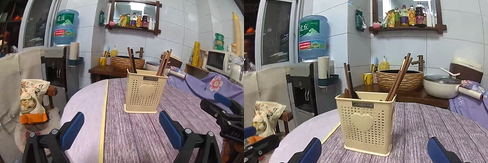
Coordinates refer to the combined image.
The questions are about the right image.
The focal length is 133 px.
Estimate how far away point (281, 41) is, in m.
0.966
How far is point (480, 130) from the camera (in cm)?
39.0
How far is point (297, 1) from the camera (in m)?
0.904
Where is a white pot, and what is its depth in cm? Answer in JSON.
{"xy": [441, 87], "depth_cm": 75.3}
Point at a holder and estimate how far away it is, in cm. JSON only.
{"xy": [366, 123], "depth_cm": 31.3}
